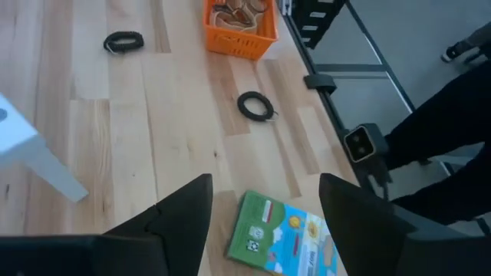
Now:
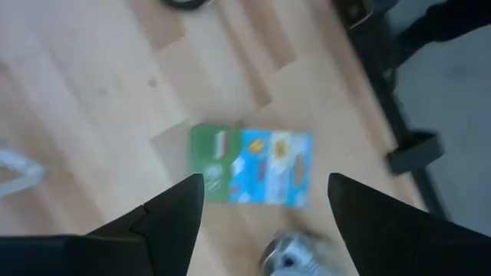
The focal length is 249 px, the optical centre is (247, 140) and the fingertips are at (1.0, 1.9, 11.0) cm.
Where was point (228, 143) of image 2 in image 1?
[271, 212]
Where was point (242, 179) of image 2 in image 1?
[279, 248]
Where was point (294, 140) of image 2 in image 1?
[323, 224]
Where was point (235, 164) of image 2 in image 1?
[275, 232]
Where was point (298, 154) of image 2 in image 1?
[326, 236]
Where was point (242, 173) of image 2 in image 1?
[279, 242]
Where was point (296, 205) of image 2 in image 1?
out of view
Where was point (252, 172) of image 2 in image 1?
[288, 244]
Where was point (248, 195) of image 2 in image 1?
[283, 266]
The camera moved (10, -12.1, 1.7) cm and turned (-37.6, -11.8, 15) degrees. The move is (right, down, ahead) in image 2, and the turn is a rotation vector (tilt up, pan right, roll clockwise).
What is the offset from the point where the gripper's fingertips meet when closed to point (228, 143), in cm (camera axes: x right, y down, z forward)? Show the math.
In image 1: (271, 212)
Lens distortion: small
Without the rotation = (271, 212) rotated by (37.6, 11.8, -15) degrees = (325, 25)
Disparity in y = 25 − 143 = -118 px
Pixels from centre = 25 − 140 = -115 px
Depth = (focal length × move down − pixels from centre × move ahead) ÷ disparity = (249 × (-12.1) − (-115) × 1.7) ÷ (-118) = (-3012.9 − (-195.5)) ÷ (-118) = -2817.4 ÷ (-118) = 23.9 cm
Right of the camera = (x − centre x) × depth ÷ focal length = (228 − 247) × 23.9 ÷ 249 = -1.8 cm
Down from the camera = (y − centre y) × depth ÷ focal length = (143 − 140) × 23.9 ÷ 249 = 0.3 cm
Offset = (right, down, depth) − fingertips = (-1.8, 0.3, 23.9) − (1.0, 1.9, 11.0) = (-2.8, -1.6, 12.9) cm
Between the fingers? no
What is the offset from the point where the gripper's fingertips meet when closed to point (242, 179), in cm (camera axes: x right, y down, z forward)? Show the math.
In image 1: (279, 248)
Lens distortion: small
Without the rotation = (279, 248) rotated by (37.6, 11.8, -15) degrees = (338, 60)
Disparity in y = 60 − 179 = -119 px
Pixels from centre = 60 − 140 = -80 px
Depth = (focal length × move down − pixels from centre × move ahead) ÷ disparity = (249 × (-12.1) − (-80) × 1.7) ÷ (-119) = (-3012.9 − (-136)) ÷ (-119) = -2876.9 ÷ (-119) = 24.2 cm
Right of the camera = (x − centre x) × depth ÷ focal length = (242 − 247) × 24.2 ÷ 249 = -0.5 cm
Down from the camera = (y − centre y) × depth ÷ focal length = (179 − 140) × 24.2 ÷ 249 = 3.8 cm
Offset = (right, down, depth) − fingertips = (-0.5, 3.8, 24.2) − (1.0, 1.9, 11.0) = (-1.5, 1.9, 13.2) cm
Between the fingers? no
